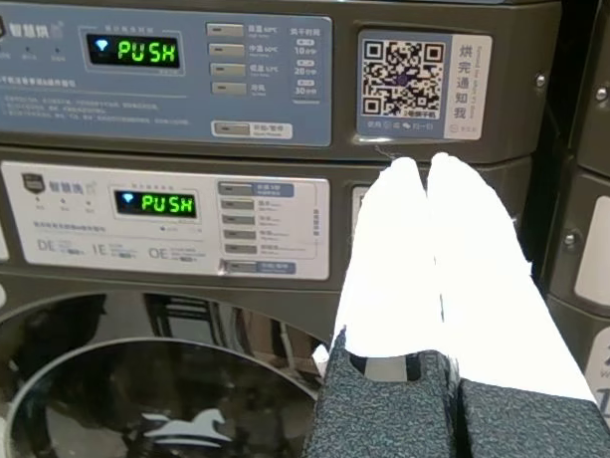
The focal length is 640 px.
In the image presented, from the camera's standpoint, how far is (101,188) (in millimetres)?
565

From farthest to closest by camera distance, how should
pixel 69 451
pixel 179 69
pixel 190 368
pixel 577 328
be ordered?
pixel 69 451
pixel 190 368
pixel 577 328
pixel 179 69

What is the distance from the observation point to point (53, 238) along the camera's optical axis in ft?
1.972

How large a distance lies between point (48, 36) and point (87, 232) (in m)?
0.175

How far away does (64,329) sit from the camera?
67.5cm

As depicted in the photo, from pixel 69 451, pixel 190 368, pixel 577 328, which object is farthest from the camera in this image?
pixel 69 451

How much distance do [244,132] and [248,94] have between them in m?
0.033

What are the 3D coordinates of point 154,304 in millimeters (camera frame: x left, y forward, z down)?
(144, 642, 71)

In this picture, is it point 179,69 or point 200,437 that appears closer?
point 179,69

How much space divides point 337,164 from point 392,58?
0.325ft

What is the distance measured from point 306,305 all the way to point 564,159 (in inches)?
10.58

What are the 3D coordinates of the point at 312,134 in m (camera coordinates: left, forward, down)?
(-0.006, 0.515, -0.075)

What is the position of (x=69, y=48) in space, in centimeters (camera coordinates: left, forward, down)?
(17.6, 49.9, -13.6)

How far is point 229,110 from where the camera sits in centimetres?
50.9

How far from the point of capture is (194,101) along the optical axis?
50.9 centimetres

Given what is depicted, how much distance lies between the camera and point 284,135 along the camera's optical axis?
1.699 feet

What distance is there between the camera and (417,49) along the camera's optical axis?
0.472m

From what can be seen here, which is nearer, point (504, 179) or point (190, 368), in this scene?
point (504, 179)

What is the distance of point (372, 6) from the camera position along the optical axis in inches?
17.95

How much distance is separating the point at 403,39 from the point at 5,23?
29.5 cm

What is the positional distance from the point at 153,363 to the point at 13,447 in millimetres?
225

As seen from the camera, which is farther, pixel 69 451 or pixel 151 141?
pixel 69 451

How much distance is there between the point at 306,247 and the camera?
576mm
